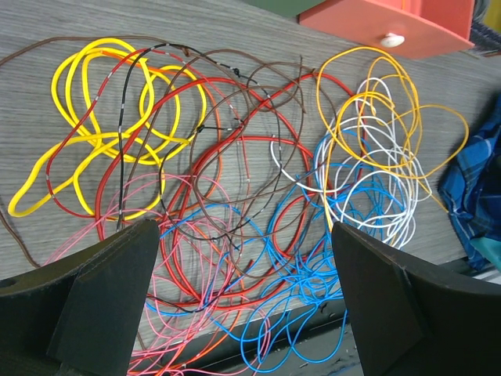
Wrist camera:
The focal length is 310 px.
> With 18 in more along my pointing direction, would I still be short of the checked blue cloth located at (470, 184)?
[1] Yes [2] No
[2] No
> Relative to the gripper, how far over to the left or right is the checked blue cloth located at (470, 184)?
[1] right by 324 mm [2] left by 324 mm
[1] right by 324 mm
